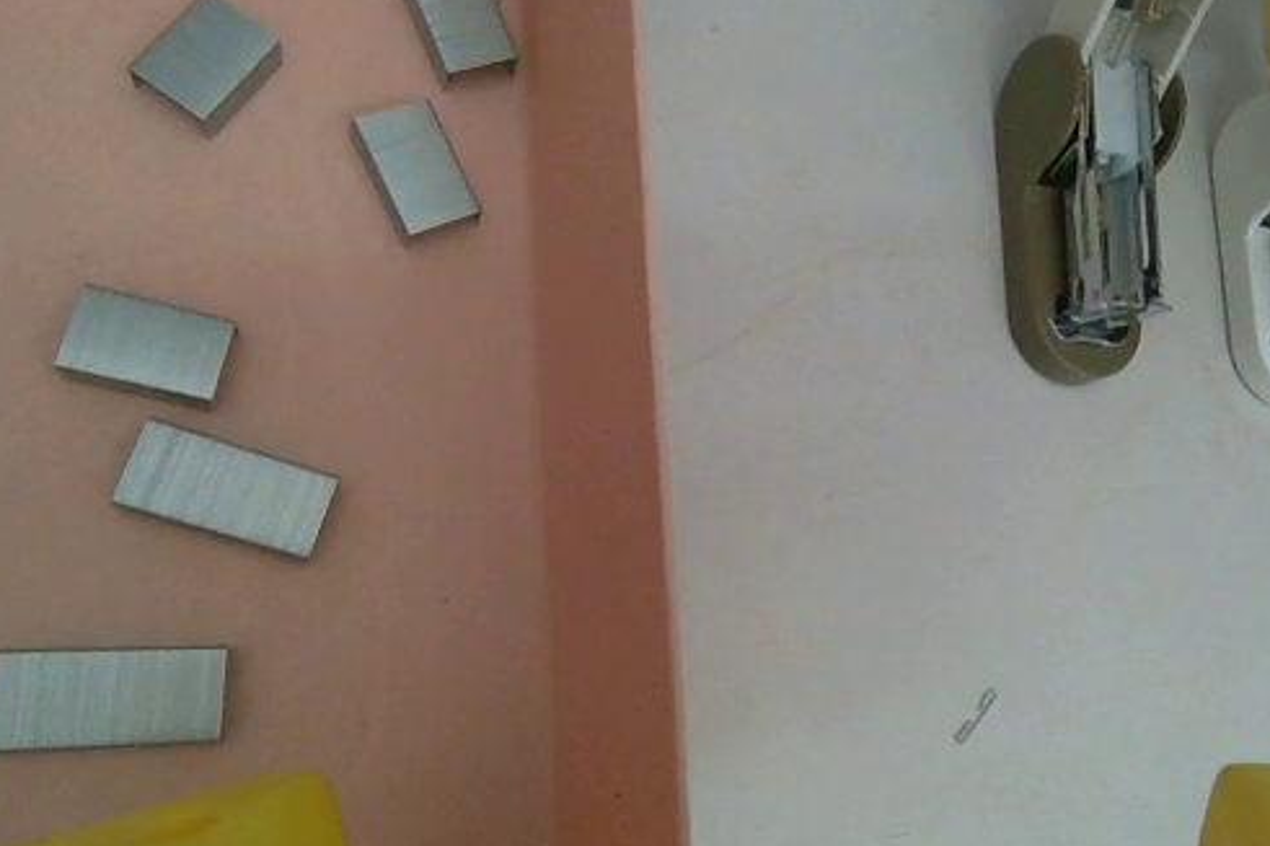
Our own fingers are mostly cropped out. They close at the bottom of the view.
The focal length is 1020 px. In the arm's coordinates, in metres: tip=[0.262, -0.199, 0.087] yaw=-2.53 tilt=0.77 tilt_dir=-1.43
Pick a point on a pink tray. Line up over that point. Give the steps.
Pink tray: pixel (464, 661)
Where the gripper would land: (672, 788)
Error right in the image: about -0.019 m
Error up in the image: about 0.016 m
Image right, in the arm's axes = (cos(yaw), sin(yaw)) = (cos(-2.53), sin(-2.53)) = (-0.819, -0.574)
Image up, in the arm's axes = (-sin(yaw), cos(yaw)) = (0.574, -0.819)
Move = error right * image right + error up * image up = -0.019 * (-0.819, -0.574) + 0.016 * (0.574, -0.819) = (0.025, -0.002) m
New position = tip + move = (0.262, -0.199) + (0.025, -0.002) = (0.287, -0.201) m
Distance to move = sqrt(0.025^2 + (-0.002)^2) = 0.025 m
Lined up to begin with (within 0.02 m)? 0.025 >= 0.02, so no
